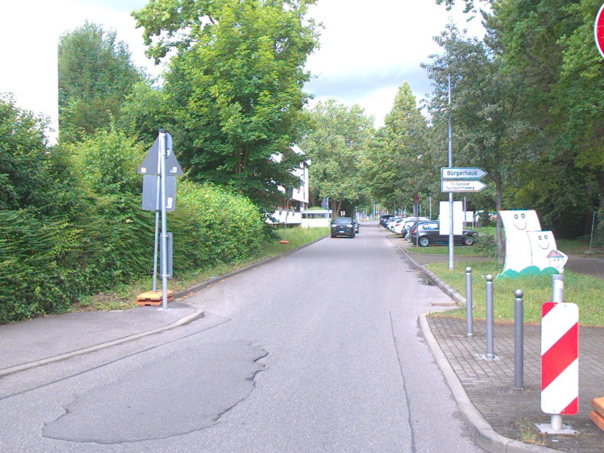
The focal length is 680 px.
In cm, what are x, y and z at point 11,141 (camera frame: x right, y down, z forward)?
(-426, -118, 1008)

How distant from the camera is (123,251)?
1346 cm

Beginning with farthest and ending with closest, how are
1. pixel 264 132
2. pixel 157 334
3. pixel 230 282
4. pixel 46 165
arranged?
1. pixel 264 132
2. pixel 230 282
3. pixel 46 165
4. pixel 157 334

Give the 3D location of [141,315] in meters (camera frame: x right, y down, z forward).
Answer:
(-2.57, 1.36, 11.01)

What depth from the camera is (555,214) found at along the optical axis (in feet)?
134

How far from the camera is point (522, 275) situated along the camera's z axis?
17.3 metres

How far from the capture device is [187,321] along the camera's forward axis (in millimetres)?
10763

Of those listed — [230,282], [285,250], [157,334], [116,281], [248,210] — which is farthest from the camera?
[285,250]

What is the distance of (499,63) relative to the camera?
21.3 m

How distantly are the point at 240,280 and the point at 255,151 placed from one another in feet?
32.7

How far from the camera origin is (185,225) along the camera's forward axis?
16.1m

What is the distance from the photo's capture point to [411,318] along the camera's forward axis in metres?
11.3

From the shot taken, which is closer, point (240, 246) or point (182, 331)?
point (182, 331)

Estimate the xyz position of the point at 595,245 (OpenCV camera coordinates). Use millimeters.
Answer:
(15768, 990, 36004)

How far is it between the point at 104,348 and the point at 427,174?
86.1 feet

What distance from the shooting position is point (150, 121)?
31356mm

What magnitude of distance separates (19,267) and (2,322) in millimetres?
808

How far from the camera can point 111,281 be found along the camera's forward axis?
13.0 m

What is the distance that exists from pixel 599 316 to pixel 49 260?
8.94 m

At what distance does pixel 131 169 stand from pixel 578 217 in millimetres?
34025

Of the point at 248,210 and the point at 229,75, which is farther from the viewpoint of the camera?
the point at 229,75

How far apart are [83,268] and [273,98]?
18758 mm

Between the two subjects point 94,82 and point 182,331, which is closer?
point 182,331
